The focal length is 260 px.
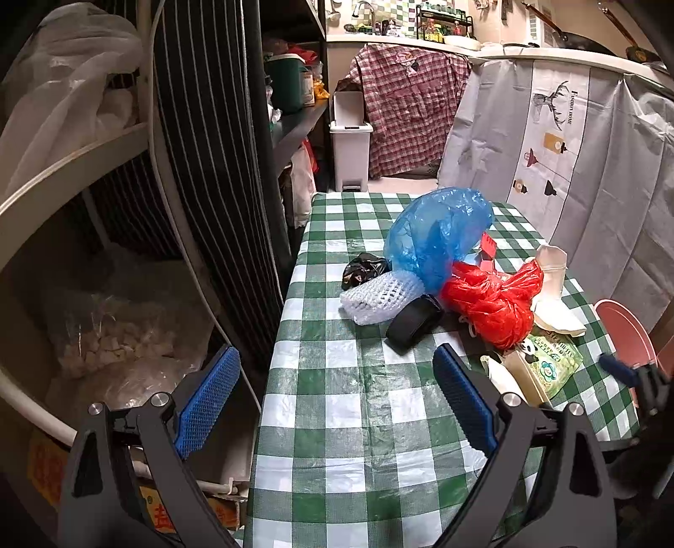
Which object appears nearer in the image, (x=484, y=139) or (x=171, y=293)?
(x=171, y=293)

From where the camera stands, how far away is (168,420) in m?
0.06

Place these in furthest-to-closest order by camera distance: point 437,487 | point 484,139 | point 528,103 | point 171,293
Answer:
point 484,139, point 528,103, point 171,293, point 437,487

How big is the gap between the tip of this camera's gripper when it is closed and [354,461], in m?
0.12

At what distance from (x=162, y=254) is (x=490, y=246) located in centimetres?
43.8

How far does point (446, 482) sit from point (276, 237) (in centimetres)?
31.2

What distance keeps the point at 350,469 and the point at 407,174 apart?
143.5 centimetres

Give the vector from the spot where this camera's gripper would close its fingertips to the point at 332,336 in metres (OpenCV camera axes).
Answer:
(-0.005, 0.028, 0.125)

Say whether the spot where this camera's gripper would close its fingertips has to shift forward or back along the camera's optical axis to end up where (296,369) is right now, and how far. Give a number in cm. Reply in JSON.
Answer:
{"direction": "forward", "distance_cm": 9.8}

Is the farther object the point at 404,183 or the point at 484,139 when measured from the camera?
the point at 404,183

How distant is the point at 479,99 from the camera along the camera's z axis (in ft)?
2.82

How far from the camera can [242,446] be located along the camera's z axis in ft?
1.32

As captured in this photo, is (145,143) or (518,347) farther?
(518,347)

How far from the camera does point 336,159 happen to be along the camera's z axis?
43.25 inches

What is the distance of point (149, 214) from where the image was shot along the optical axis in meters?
0.27

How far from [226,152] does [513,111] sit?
1.06m

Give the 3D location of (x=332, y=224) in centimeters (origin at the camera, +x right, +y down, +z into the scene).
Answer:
(-0.8, -8.2, 41.7)

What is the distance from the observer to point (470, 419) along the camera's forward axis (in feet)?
0.23

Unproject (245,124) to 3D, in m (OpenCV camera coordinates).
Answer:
(-0.088, -0.144, 0.208)

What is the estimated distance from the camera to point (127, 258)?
11.82 inches

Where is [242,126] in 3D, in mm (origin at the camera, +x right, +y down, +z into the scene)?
(-91, -143, 209)

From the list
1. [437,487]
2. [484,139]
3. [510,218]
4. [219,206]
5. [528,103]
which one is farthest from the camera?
[484,139]

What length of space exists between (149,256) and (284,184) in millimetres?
450

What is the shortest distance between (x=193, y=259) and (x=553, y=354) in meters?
0.46

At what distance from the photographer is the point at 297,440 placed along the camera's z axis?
17.7 centimetres

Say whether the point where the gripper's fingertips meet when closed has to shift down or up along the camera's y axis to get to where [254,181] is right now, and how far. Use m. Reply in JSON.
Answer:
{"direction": "up", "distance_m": 0.117}

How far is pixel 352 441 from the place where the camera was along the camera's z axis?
0.18 metres
